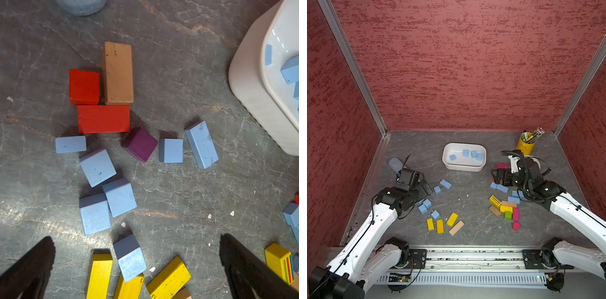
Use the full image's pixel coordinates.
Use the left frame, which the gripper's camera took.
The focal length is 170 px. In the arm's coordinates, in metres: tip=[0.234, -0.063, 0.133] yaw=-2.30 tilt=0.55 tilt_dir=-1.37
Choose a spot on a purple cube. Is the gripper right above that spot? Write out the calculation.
Purple cube: at (140, 143)
Where the gripper would land: (107, 195)
Error right in the image ≈ 0.038 m
Error up in the image ≈ 0.052 m
Image right, in the arm's axes = (cos(yaw), sin(yaw)) = (cos(-2.30), sin(-2.30)) = (-0.666, -0.746)
Image up, in the arm's axes = (-sin(yaw), cos(yaw)) = (0.746, -0.666)
Move = error right × image right + error up × image up = 0.038 × (-0.666, -0.746) + 0.052 × (0.746, -0.666) = (0.013, -0.063) m
Goal = tip + move = (0.234, -0.063) + (0.013, -0.063) = (0.247, -0.126) m
Length of the move = √(0.013² + (-0.063)²) = 0.064 m
Lined up (within 0.02 m)? 0.064 ≥ 0.02, so no
